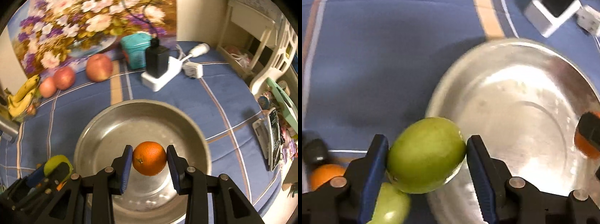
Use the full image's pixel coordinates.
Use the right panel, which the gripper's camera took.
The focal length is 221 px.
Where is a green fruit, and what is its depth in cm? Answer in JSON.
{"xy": [426, 156], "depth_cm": 10.2}
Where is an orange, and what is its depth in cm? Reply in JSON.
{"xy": [590, 146], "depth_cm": 12.5}
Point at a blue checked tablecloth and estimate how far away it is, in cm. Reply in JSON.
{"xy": [348, 52], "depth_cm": 21.6}
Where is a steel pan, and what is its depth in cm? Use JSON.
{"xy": [511, 88], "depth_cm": 22.8}
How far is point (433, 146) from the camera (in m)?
0.10
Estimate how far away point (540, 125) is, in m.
0.22
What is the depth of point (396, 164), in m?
0.10
